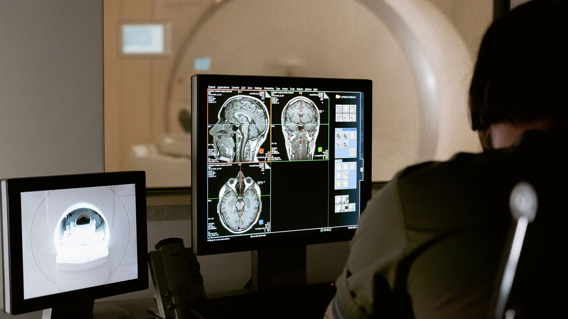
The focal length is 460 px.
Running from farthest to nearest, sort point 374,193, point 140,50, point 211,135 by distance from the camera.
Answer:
point 374,193
point 140,50
point 211,135

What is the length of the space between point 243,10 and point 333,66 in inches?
14.9

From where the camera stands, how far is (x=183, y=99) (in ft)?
5.04

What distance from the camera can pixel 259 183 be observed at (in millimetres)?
1321

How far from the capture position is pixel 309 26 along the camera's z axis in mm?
1662

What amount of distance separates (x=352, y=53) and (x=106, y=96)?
878 mm

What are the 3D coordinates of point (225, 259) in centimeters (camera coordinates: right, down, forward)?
(-20, 35, 162)

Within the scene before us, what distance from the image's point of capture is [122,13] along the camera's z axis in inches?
57.7

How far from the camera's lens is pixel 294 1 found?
5.37 ft

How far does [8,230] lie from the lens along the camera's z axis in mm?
1050

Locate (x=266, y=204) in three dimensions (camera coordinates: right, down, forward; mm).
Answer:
(-50, 131, 1336)

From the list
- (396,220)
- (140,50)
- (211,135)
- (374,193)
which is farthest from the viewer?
(374,193)

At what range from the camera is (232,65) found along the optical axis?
1584mm

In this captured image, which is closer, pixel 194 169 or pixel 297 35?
pixel 194 169

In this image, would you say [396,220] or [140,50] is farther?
[140,50]

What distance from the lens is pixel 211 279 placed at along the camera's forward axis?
5.30 feet

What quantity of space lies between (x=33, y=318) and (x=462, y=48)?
1768 mm

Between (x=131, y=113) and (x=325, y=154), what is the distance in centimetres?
64

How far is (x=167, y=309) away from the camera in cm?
124

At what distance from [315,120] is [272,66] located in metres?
0.36

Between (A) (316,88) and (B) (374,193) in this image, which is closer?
(A) (316,88)

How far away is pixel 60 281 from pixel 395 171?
3.93 ft

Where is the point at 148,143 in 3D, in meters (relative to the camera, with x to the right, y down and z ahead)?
(-0.45, -0.05, 1.52)
